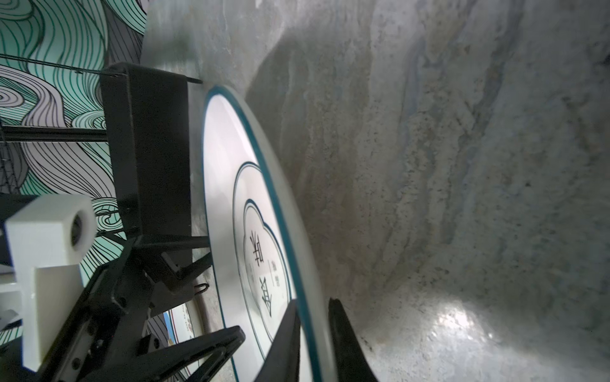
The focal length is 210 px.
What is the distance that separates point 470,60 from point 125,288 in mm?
253

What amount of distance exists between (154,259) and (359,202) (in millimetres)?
197

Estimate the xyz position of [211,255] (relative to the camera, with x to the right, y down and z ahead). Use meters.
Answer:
(-0.105, 0.065, 0.220)

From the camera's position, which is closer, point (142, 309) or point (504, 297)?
point (504, 297)

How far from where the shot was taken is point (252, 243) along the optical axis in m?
0.16

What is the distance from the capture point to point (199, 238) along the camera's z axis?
0.21 meters

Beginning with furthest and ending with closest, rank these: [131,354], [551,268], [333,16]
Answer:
[131,354]
[333,16]
[551,268]

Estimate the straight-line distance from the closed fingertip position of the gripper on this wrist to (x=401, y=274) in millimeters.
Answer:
50

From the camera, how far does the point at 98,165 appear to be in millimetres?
707

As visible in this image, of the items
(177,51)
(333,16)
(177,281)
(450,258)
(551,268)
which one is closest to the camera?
(551,268)

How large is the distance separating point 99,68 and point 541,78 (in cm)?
76.0

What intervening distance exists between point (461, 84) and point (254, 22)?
6.32 inches

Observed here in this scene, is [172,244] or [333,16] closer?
[333,16]

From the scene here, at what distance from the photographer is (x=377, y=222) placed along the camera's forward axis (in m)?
0.12

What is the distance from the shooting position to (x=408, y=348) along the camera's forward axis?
0.370 ft

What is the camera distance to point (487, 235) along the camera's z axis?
0.08 m

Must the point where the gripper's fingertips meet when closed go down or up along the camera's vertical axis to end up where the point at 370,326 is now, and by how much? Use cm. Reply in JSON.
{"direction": "down", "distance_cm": 2.6}

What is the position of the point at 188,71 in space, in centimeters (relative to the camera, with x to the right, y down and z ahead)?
(-16.1, -14.1, 27.5)

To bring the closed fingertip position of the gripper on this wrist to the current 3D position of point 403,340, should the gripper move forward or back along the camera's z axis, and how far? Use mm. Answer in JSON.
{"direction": "forward", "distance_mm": 20}

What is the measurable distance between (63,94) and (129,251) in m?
0.68

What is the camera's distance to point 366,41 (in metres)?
0.11

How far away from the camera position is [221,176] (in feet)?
0.59

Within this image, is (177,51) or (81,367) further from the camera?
(177,51)

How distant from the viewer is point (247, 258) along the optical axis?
0.553 ft

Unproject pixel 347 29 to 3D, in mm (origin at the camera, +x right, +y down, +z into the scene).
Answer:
(18, -79, 114)

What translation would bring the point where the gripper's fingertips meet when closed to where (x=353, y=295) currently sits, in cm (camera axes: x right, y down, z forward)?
(2.6, 1.2, 4.0)

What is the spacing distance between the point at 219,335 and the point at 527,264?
16.2cm
